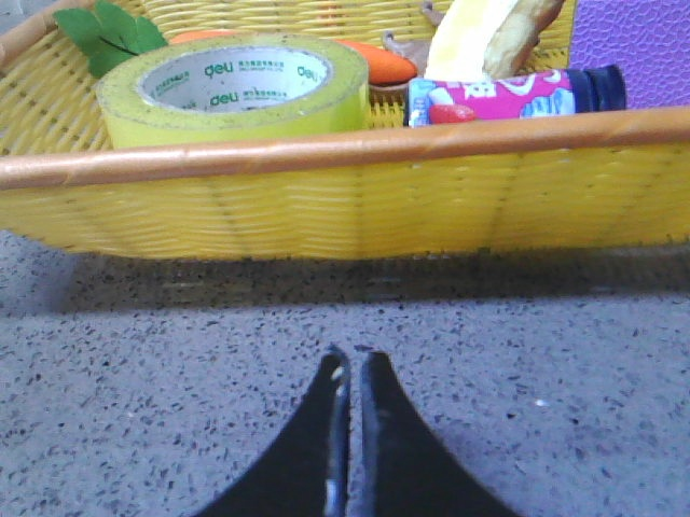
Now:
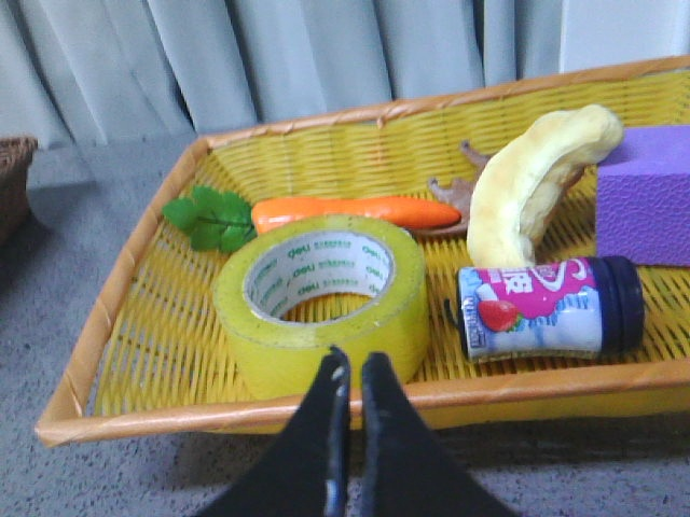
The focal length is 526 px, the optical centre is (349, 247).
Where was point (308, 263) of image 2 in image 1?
[231, 91]
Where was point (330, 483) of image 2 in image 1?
on the gripper
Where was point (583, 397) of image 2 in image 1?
[556, 161]
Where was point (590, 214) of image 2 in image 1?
hidden
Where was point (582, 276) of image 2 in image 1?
[556, 79]
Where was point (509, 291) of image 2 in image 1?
[468, 95]
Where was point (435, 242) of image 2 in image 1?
[384, 104]
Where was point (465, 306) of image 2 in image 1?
[413, 112]
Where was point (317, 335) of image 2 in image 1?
[223, 120]
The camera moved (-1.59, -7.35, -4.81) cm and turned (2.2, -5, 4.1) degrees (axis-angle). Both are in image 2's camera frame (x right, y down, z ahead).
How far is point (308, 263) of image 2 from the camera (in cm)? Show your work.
In image 1: (231, 91)
Lens distortion: small
Without the rotation = (231, 91) rotated by (-2.2, 5, -4.1) degrees = (270, 122)
Shift in y = 122 − 263 = -141 px
Pixels from centre = 122 − 247 = -125 px
Depth = (focal length × move down − pixels from centre × move ahead) ÷ shift = (526 × (-7.35) − (-125) × (-4.81)) ÷ (-141) = (-3866.1 − 601.25) ÷ (-141) = -4467.35 ÷ (-141) = 31.7 cm
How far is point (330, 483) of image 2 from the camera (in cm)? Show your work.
In image 1: it moves with the camera, so can't triangulate
Estimated depth ≈ 6.8 cm
